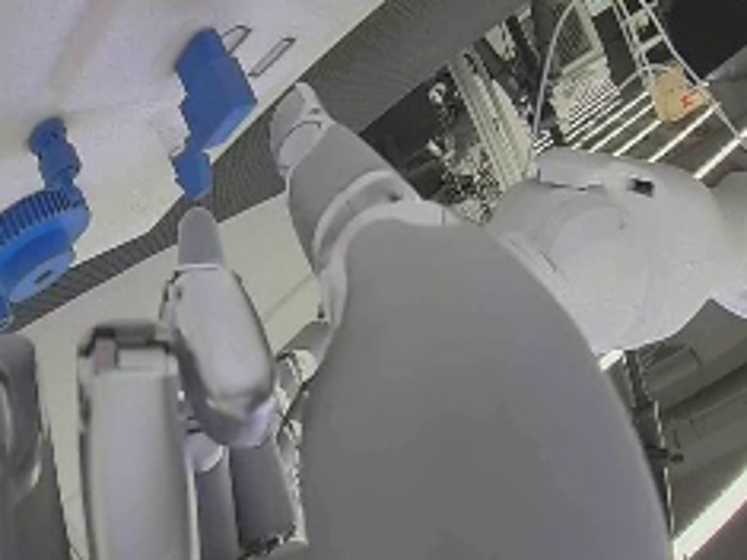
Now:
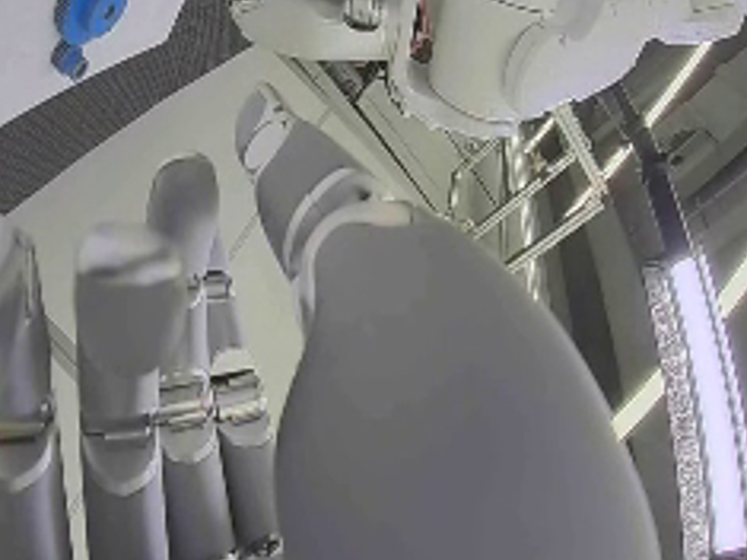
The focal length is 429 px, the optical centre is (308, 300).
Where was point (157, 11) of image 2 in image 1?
[138, 213]
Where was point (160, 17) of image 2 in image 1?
[142, 215]
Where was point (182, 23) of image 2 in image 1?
[174, 208]
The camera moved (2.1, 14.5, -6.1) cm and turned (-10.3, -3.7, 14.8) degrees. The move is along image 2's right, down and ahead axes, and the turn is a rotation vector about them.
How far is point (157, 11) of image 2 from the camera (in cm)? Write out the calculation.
Same point in image 1: (138, 213)
Lens distortion: too large to triangulate
Depth ≈ 35.2 cm
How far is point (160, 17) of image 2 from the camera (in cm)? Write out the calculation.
Same point in image 1: (142, 215)
Lens distortion: too large to triangulate
Depth ≈ 36.8 cm
